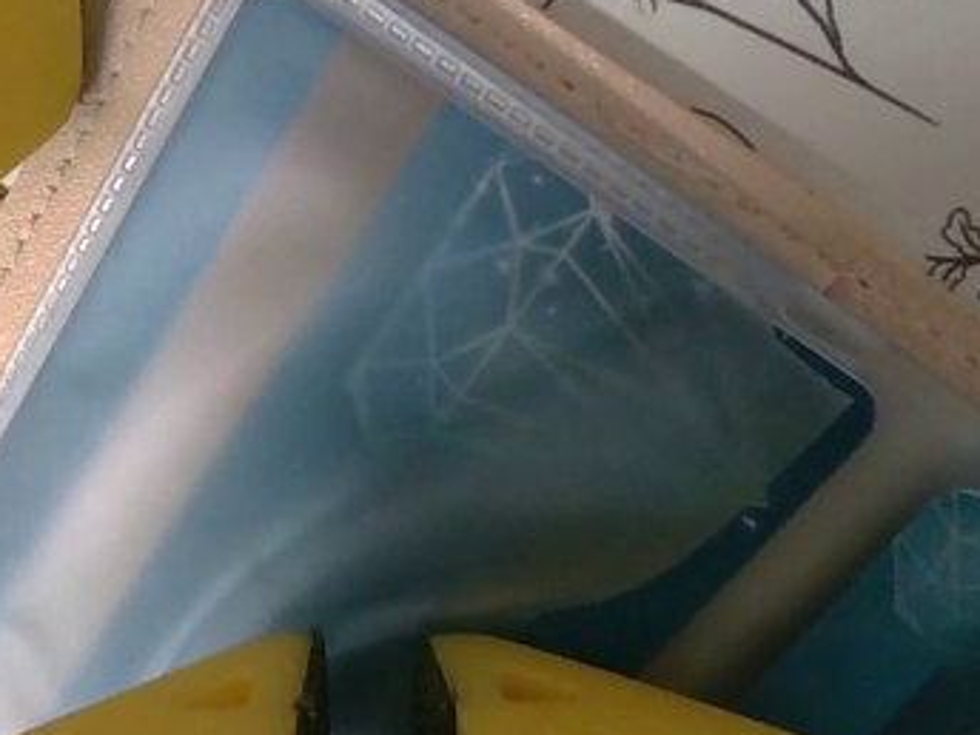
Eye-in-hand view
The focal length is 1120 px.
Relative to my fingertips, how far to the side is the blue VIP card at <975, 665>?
right by 0.040 m

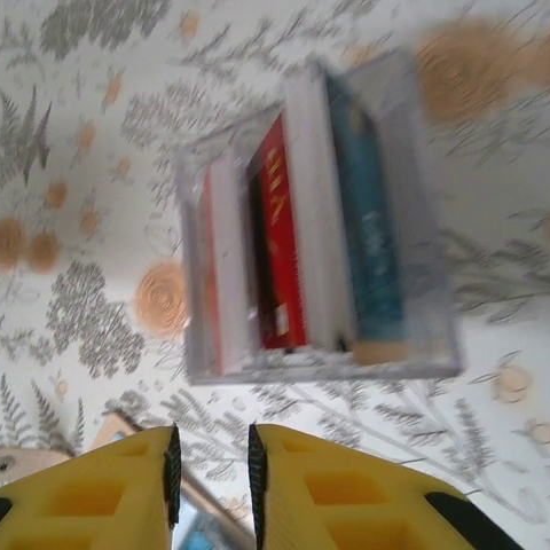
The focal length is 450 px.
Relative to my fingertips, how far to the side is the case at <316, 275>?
right by 0.028 m

